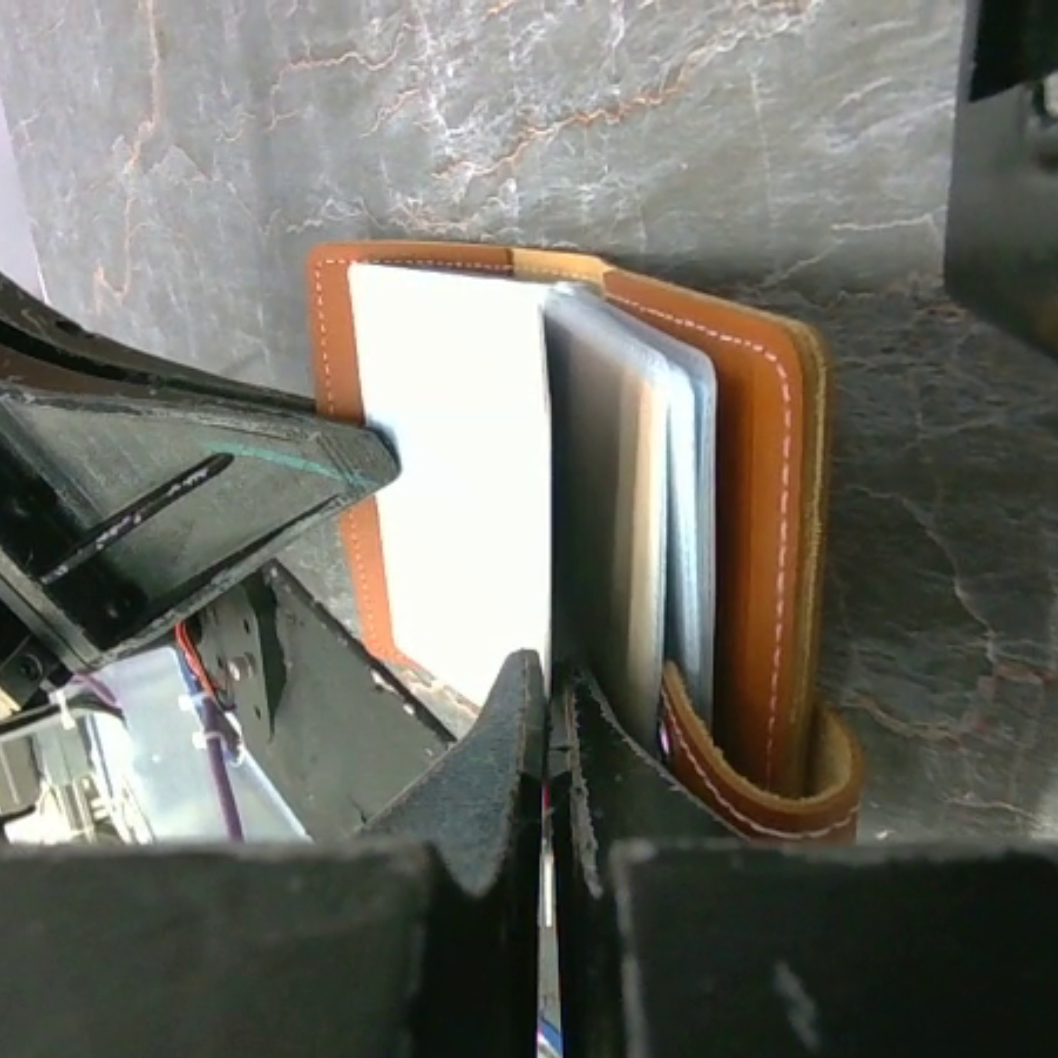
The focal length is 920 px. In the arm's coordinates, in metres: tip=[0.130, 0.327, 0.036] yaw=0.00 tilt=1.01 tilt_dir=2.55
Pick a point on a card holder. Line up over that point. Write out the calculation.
Card holder: at (780, 768)
Where the gripper would land: (667, 628)
Error right in the picture ≈ 0.047 m
Error up in the picture ≈ 0.007 m (measured in the arm's xy plane; from this camera angle, the point appears below the landing spot)
Picture right, in the arm's axes = (cos(yaw), sin(yaw)) = (cos(0.00), sin(0.00)) = (1.000, 0.000)
Picture up, in the arm's axes = (-sin(yaw), cos(yaw)) = (0.000, 1.000)
Move = error right · picture right + error up · picture up = 0.047 · (1.000, 0.000) + 0.007 · (0.000, 1.000) = (0.047, 0.007) m
New position = tip + move = (0.130, 0.327) + (0.047, 0.007) = (0.177, 0.334) m
Distance to move = √(0.047² + 0.007²) = 0.048 m
Lined up before moving (within 0.02 m)? 0.048 ≥ 0.02, so no
